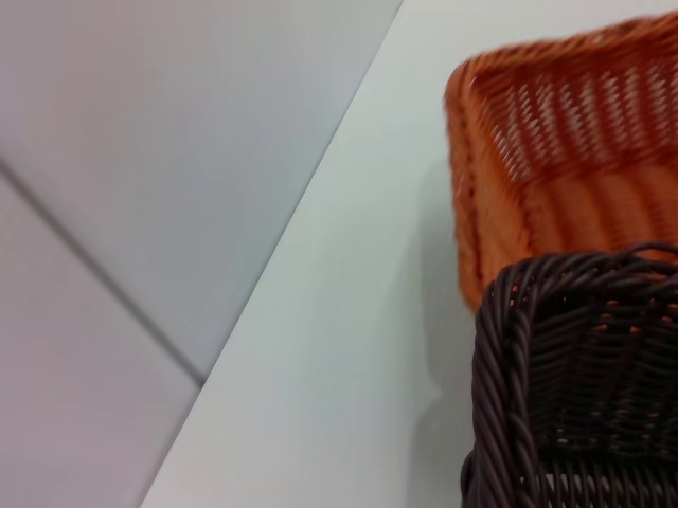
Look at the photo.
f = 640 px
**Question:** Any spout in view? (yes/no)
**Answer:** No

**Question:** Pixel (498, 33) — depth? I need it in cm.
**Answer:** 63.1 cm

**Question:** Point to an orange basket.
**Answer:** (552, 137)

